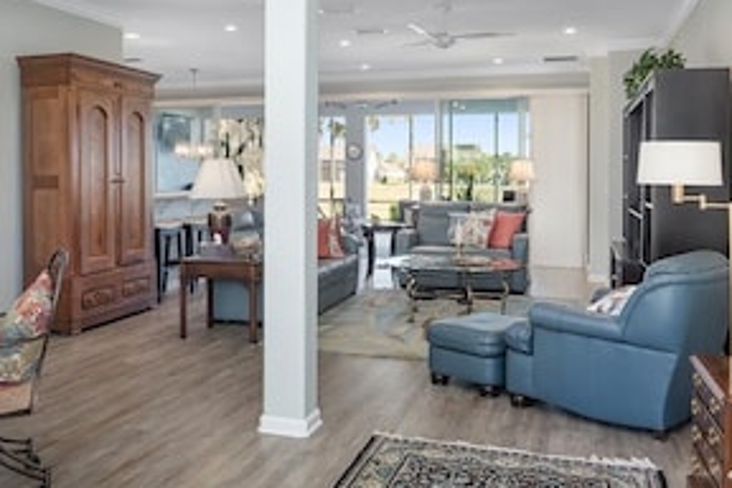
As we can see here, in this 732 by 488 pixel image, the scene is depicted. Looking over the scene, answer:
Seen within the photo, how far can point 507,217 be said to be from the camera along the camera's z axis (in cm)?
976

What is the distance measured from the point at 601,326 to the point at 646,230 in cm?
236

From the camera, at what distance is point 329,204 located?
14.2 metres

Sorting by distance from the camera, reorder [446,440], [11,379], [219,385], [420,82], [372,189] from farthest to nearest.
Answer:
[372,189] → [420,82] → [219,385] → [446,440] → [11,379]

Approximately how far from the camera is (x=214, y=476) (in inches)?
143

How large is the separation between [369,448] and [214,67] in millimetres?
8458

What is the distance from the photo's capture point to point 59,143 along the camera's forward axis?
21.0ft

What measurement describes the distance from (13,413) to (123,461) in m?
0.76

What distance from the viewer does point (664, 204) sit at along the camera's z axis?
5.83 metres

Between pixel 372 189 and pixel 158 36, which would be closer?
pixel 158 36

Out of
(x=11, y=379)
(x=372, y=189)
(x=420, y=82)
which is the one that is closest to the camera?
(x=11, y=379)

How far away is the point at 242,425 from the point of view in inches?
171

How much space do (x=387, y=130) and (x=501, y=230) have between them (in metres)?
4.64

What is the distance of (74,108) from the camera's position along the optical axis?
6.44m

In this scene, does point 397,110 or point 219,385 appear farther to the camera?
point 397,110

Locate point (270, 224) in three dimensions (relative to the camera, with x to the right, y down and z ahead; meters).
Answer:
(-0.50, -0.10, 4.18)

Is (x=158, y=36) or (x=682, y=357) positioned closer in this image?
(x=682, y=357)

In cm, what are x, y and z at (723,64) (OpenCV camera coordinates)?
(241, -124, 581)

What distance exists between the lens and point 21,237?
6.68m

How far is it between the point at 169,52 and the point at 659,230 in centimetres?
649

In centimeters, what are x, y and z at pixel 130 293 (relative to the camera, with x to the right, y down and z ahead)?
(-214, 44, 729)

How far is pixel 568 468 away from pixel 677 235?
8.13 ft

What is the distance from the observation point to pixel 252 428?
430 centimetres
